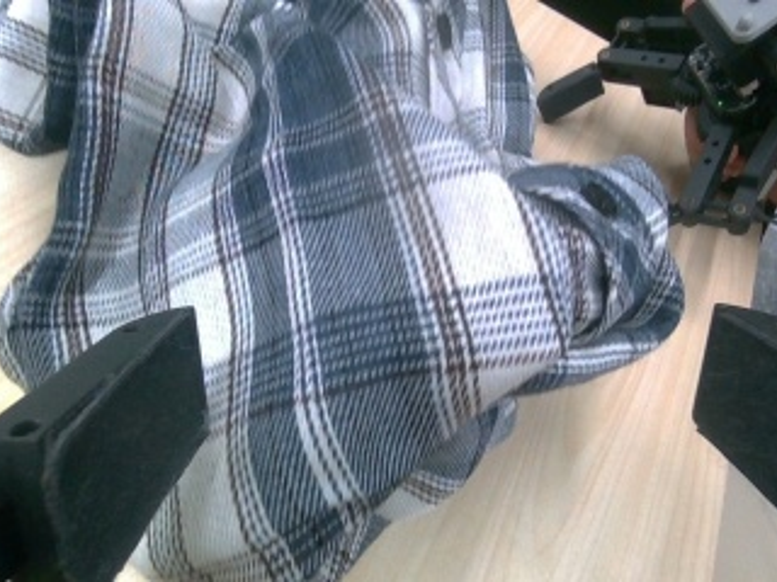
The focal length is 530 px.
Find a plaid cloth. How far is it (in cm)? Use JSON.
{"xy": [307, 192], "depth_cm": 11.3}
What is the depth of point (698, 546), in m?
0.218
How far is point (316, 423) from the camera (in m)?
0.094
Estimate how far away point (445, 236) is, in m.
0.103
